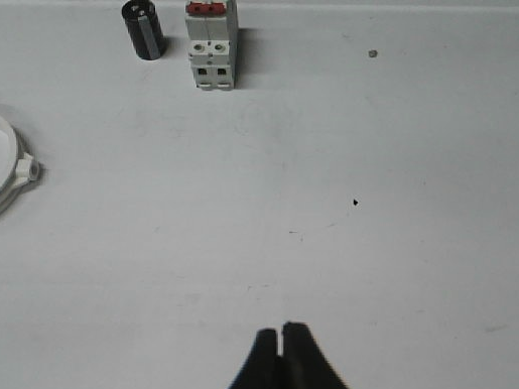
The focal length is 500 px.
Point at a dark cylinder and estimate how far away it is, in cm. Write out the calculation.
Position in the image: (143, 17)
Edge pixels: (129, 34), (160, 24)
Apparent size = √((160 − 129)² + (34 − 24)²) = 33 px
True size ≈ 2.9 cm
Distance = focal length × true size ÷ apparent size = 500 × 2.9 ÷ 33 = 43.9 cm
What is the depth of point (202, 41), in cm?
43.0
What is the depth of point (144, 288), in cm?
37.3
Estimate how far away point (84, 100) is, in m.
0.46
